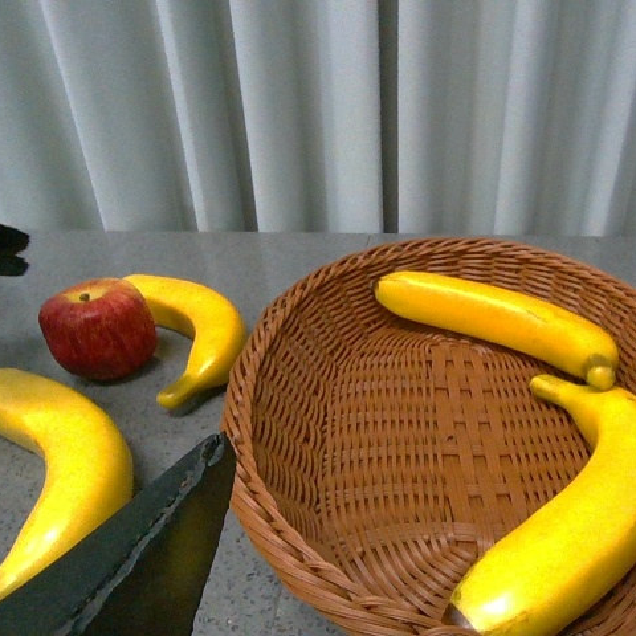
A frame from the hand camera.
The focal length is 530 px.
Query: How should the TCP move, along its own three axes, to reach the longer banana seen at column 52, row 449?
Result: left: 0.182 m, down: 0.121 m, forward: 0.124 m
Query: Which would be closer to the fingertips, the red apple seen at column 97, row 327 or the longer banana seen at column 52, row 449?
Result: longer banana
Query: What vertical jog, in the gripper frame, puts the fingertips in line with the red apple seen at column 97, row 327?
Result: down: 0.107 m
